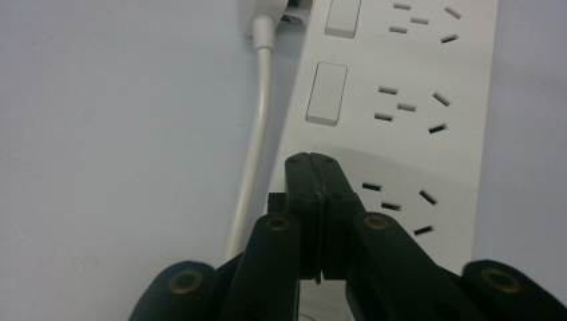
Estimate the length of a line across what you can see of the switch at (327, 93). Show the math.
Actual size ≈ 1.3 cm
Edge pixels: (312, 91), (341, 96)
Apparent size = √((341 - 312)² + (96 - 91)²) = 29 px
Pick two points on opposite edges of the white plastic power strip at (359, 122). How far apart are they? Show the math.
Actual size ≈ 8.3 cm
Edge pixels: (288, 114), (483, 137)
Apparent size = √((483 - 288)² + (137 - 114)²) = 196 px
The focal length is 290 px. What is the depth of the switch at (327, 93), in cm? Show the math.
Distance = focal length · actual size / apparent size = 290 · 1.3 / 29 = 13.0 cm
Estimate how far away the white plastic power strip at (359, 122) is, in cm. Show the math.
Distance = focal length · actual size / apparent size = 290 · 8.3 / 196 = 12.3 cm
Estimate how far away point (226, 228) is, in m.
0.148
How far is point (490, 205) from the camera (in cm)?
13.9
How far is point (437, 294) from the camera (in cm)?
5.1
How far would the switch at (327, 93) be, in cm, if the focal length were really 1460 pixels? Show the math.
Distance = focal length · actual size / apparent size = 1460 · 1.3 / 29 = 65.4 cm
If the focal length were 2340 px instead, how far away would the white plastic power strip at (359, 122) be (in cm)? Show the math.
Distance = focal length · actual size / apparent size = 2340 · 8.3 / 196 = 99.1 cm
